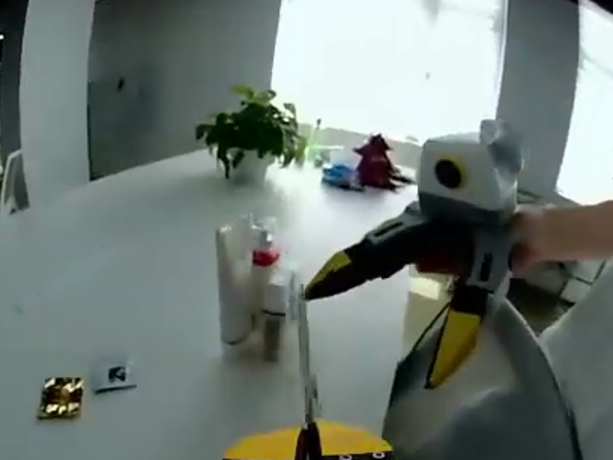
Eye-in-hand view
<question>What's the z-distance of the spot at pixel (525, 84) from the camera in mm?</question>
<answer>about 1825 mm</answer>
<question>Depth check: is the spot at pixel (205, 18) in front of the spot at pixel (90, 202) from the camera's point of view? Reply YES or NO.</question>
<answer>NO</answer>
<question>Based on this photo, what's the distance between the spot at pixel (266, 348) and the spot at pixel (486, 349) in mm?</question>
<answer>about 262 mm</answer>
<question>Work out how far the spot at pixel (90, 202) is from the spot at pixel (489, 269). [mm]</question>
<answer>about 1067 mm</answer>
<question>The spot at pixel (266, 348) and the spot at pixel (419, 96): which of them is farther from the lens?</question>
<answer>the spot at pixel (419, 96)</answer>
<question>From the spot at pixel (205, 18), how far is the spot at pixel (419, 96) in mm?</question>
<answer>about 2015 mm</answer>
